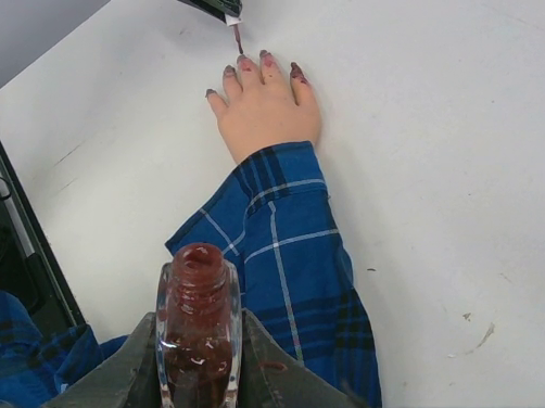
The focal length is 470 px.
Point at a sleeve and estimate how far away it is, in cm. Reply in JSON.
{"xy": [265, 217], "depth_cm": 33.1}
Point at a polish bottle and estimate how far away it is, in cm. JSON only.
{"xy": [198, 306], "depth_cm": 11.5}
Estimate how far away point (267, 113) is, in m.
0.387
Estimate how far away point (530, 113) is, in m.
0.346
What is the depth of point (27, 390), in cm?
25.6
